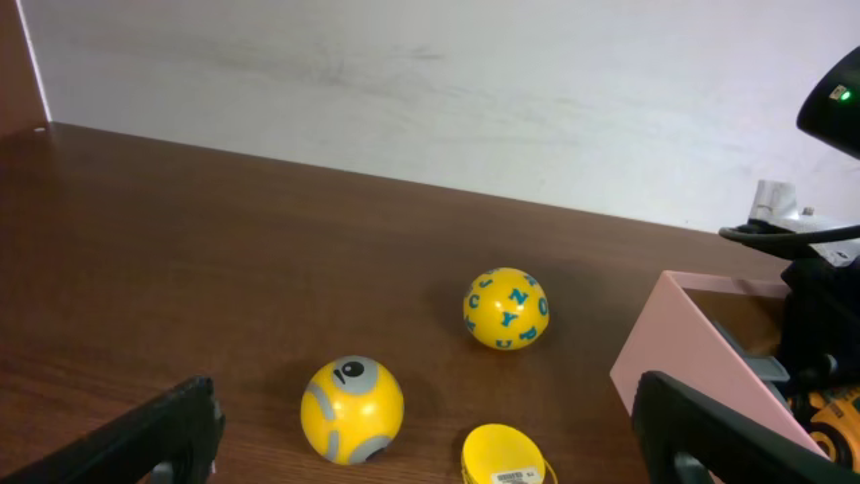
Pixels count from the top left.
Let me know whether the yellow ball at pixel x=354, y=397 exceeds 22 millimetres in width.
yes
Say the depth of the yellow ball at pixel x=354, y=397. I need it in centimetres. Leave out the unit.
22.7
